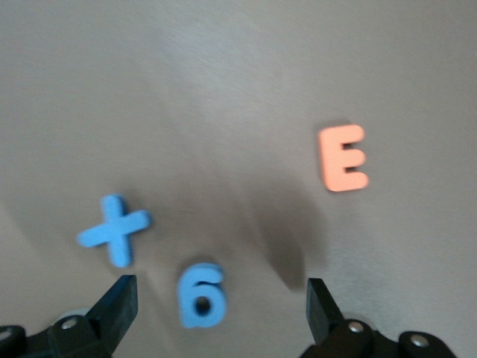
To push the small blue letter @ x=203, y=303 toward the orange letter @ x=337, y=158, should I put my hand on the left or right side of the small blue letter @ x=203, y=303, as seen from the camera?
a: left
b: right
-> a
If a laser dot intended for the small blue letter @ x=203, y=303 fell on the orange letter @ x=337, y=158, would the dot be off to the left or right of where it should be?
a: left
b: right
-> b
